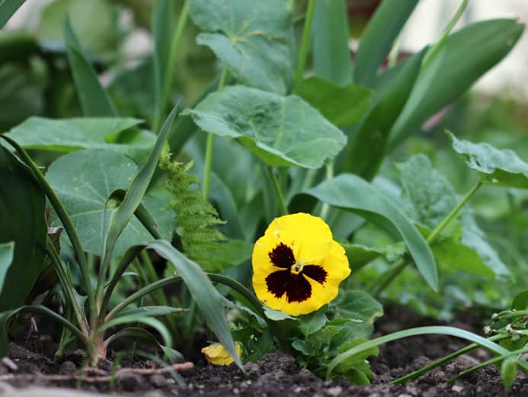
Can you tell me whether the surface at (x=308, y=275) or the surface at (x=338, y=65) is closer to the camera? The surface at (x=308, y=275)
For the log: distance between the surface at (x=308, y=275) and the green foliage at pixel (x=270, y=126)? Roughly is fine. 0.13 m
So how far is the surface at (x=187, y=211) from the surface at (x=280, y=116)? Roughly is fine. 0.10 m
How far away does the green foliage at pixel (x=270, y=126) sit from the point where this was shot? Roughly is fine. 0.88 m
